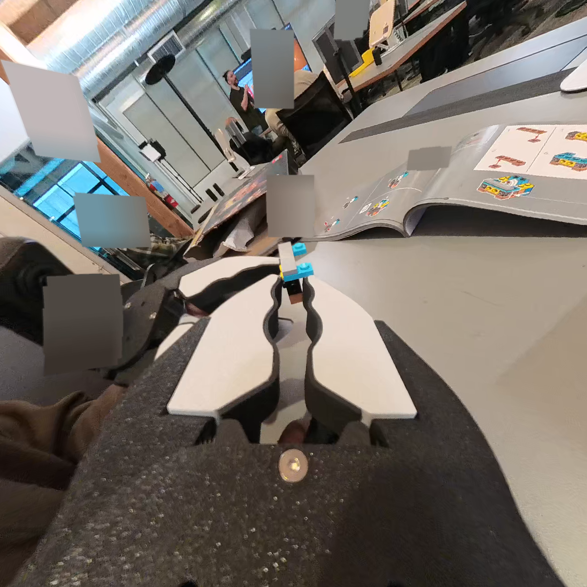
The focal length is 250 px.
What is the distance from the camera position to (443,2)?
3243mm

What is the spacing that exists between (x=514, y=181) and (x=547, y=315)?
0.374 feet

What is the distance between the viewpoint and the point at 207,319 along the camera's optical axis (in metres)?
0.094

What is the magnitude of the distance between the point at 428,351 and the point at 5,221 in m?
4.224

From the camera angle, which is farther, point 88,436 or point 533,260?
point 88,436

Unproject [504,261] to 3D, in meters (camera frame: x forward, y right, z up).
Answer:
(0.182, 0.156, 0.024)

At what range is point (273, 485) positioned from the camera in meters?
0.047

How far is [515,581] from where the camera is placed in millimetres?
38

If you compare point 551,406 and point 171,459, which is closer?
point 171,459

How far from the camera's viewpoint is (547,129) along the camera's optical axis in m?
0.214

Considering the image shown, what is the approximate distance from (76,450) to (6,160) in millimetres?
4704

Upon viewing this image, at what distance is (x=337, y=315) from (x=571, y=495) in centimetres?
12.1

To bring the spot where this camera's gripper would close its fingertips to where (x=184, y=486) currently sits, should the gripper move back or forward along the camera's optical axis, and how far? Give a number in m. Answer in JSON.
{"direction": "back", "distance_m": 0.098}

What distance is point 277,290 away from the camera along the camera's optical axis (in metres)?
0.118

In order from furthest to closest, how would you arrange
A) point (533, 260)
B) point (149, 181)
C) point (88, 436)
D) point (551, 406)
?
1. point (149, 181)
2. point (88, 436)
3. point (533, 260)
4. point (551, 406)

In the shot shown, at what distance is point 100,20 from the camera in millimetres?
3101

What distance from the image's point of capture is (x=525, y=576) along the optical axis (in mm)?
41

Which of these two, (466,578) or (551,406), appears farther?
(551,406)

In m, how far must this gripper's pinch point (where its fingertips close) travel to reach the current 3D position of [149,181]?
3.084

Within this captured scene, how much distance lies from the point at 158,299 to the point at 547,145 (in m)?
0.339

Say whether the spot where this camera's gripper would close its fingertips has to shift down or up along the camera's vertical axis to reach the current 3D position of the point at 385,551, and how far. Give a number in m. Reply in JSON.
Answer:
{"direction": "down", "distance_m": 0.050}

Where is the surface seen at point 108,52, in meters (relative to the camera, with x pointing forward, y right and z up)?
(3.499, -2.625, 3.429)

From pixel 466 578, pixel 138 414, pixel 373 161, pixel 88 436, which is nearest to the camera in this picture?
pixel 466 578

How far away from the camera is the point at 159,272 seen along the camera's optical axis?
157.6cm

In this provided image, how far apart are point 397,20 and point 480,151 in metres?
5.297

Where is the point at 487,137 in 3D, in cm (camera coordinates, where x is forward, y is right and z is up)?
(23.7, 18.6, 15.0)

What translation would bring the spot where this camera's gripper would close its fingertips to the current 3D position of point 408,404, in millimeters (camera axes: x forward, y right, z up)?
(-78, 31, -38)
